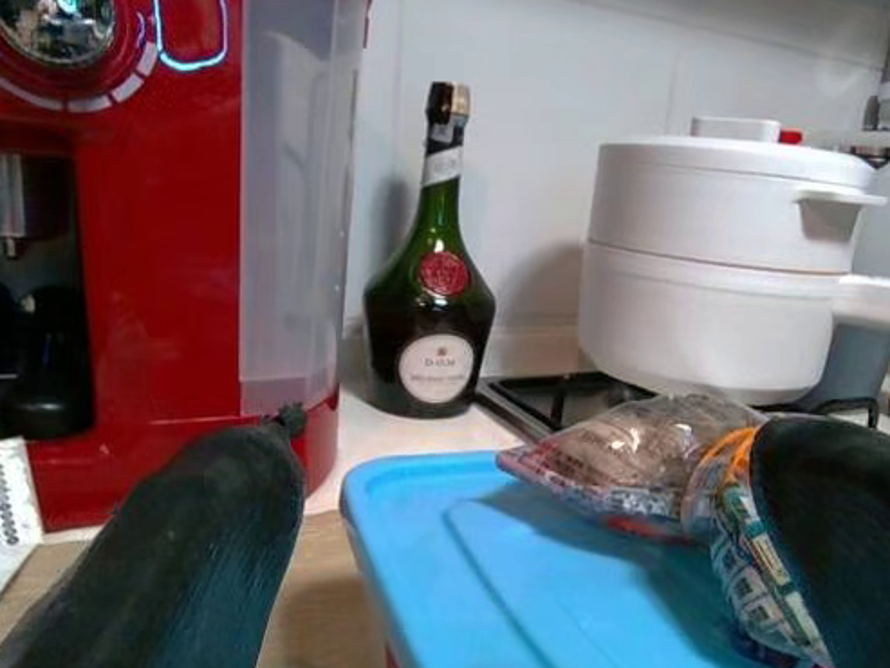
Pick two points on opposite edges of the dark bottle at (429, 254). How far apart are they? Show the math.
Real size ≈ 23.2 cm
Edge pixels: (429, 96), (429, 416)
Apparent size = 416 - 96 = 320 px
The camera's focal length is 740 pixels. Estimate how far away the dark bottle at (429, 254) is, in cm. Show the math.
Distance from the camera = focal length × real size / apparent size = 740 × 23.2 / 320 = 53.6 cm
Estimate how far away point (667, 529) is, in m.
0.204
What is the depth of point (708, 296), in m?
0.479
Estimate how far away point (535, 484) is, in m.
0.234
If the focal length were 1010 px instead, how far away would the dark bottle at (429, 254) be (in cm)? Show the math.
Distance from the camera = focal length × real size / apparent size = 1010 × 23.2 / 320 = 73.2 cm
